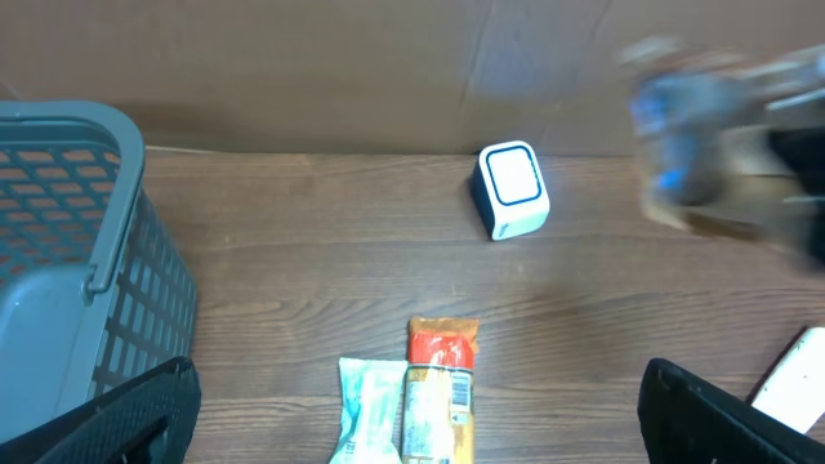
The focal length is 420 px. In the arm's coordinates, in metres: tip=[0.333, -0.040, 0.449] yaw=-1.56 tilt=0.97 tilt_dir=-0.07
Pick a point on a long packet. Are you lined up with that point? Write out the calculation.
Long packet: at (440, 407)
Going straight down, the gripper lands at: (369, 450)
Offset right in the image ~ 0.081 m
Offset up in the image ~ 0.045 m
Image right, in the arm's axes = (cos(yaw), sin(yaw)) = (cos(-1.56), sin(-1.56)) = (0.011, -1.000)
Image up, in the arm's axes = (-sin(yaw), cos(yaw)) = (1.000, 0.011)
Move = offset right * image right + offset up * image up = 0.081 * (0.011, -1.000) + 0.045 * (1.000, 0.011) = (0.046, -0.081) m
Target = tip + move = (0.333, -0.040) + (0.046, -0.081) = (0.379, -0.121) m
Distance to move = sqrt(0.046**2 + (-0.081)**2) = 0.093 m
Lined up (within 0.02 m)? 0.093 >= 0.02, so no
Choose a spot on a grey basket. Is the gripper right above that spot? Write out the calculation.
Grey basket: at (98, 295)
Going straight down, the gripper lands at: (369, 450)
Offset right in the image ~ -0.204 m
Offset up in the image ~ 0.088 m
Image right, in the arm's axes = (cos(yaw), sin(yaw)) = (cos(-1.56), sin(-1.56)) = (0.011, -1.000)
Image up, in the arm's axes = (-sin(yaw), cos(yaw)) = (1.000, 0.011)
Move = offset right * image right + offset up * image up = -0.204 * (0.011, -1.000) + 0.088 * (1.000, 0.011) = (0.086, 0.205) m
Target = tip + move = (0.333, -0.040) + (0.086, 0.205) = (0.419, 0.165) m
Distance to move = sqrt(0.086**2 + 0.205**2) = 0.222 m
Lined up (within 0.02 m)? 0.222 >= 0.02, so no
